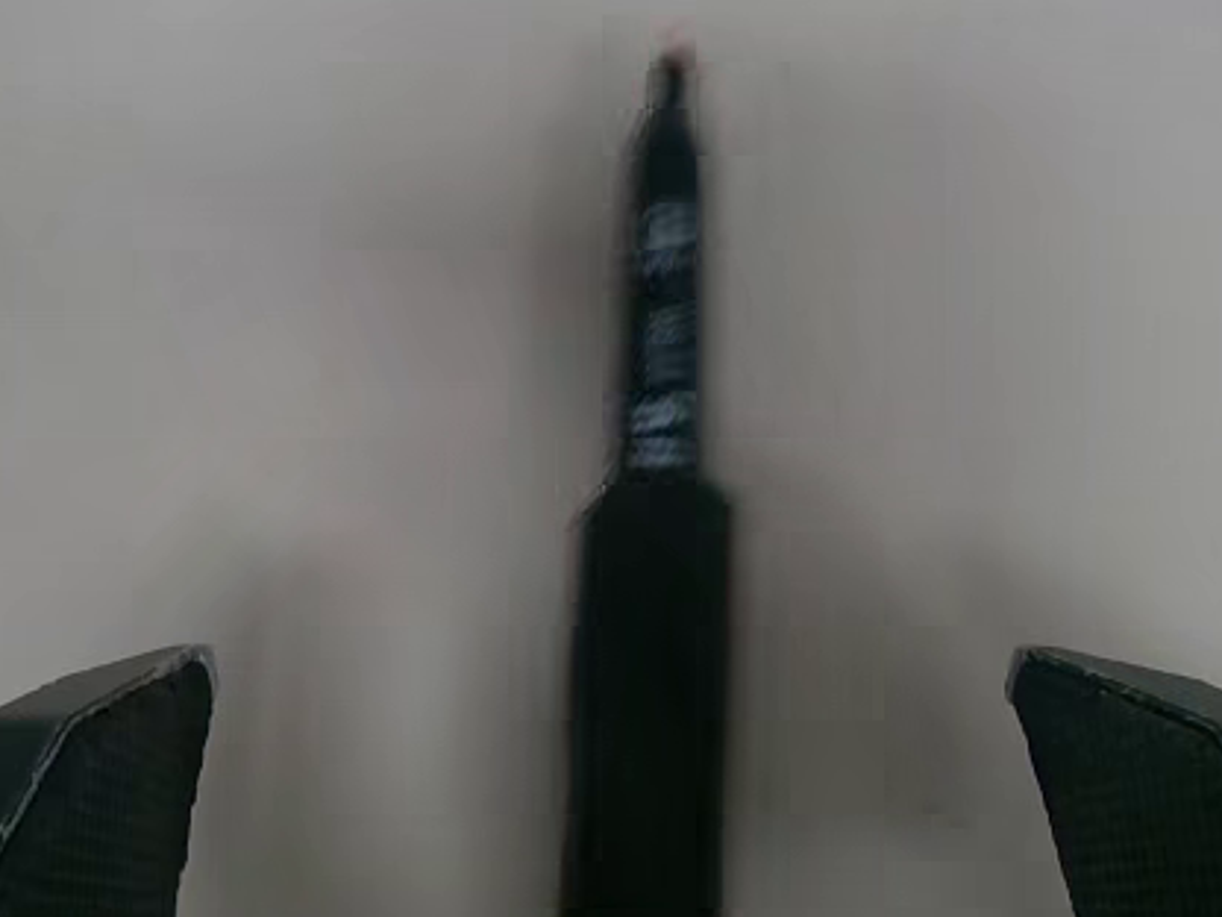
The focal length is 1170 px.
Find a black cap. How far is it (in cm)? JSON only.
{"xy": [641, 727], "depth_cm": 10.5}
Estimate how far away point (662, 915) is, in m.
0.100
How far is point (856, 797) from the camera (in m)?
0.107
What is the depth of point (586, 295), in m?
0.123
